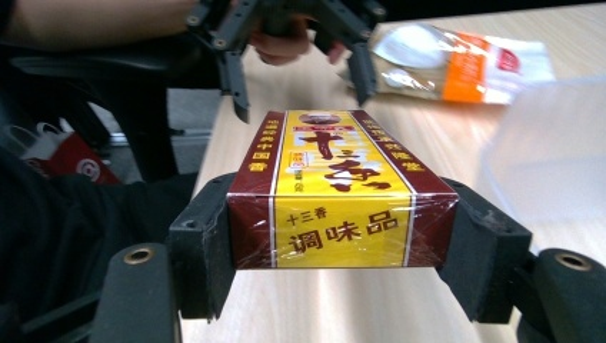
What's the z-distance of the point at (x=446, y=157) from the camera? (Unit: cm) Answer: approx. 27.6 centimetres
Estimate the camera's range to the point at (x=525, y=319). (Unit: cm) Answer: approx. 6.4 centimetres
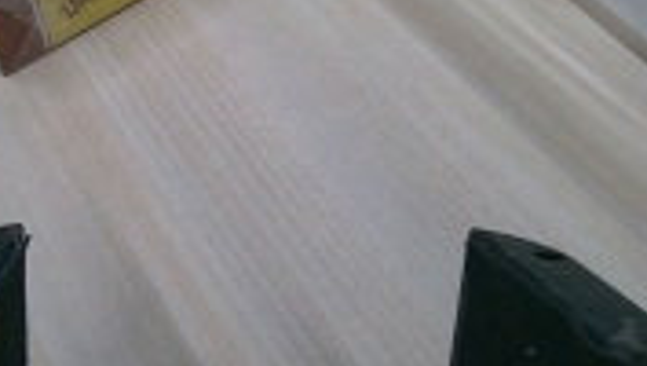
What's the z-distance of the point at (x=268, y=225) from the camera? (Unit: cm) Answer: approx. 14.5 centimetres
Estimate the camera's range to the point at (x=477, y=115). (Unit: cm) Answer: approx. 16.1 centimetres
